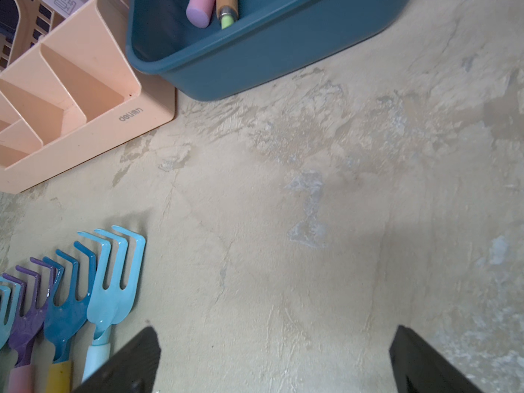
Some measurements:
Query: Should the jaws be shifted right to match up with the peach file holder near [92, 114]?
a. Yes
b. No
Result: b
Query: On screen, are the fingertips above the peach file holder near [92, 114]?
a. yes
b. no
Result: b
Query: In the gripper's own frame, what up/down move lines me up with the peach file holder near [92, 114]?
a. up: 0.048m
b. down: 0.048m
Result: a
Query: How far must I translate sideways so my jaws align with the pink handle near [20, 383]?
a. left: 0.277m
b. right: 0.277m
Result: a
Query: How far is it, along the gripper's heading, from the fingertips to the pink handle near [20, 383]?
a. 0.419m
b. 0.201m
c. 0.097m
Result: c
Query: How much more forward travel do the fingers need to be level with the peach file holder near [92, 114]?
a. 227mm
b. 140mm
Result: a
